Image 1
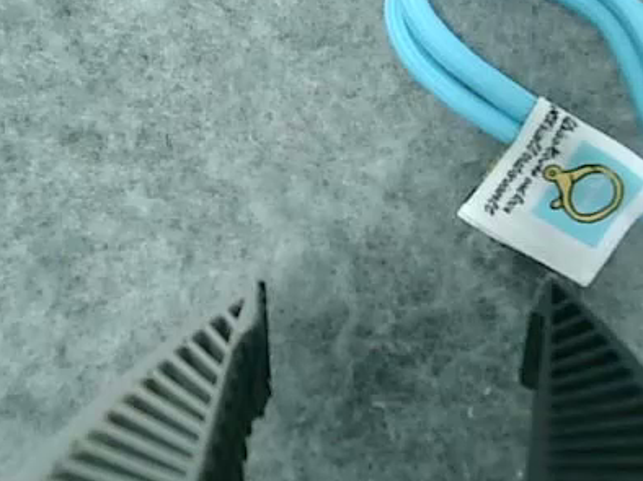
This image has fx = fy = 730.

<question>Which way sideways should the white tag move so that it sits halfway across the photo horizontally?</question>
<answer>left</answer>
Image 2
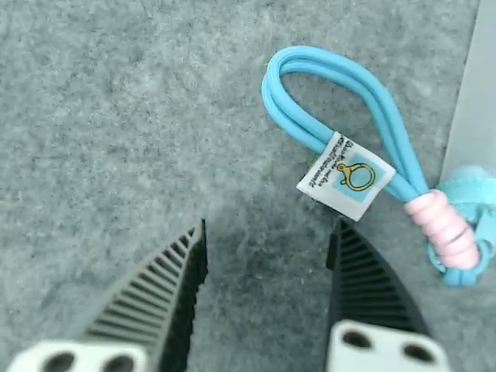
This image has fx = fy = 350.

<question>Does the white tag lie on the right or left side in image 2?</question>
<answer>right</answer>
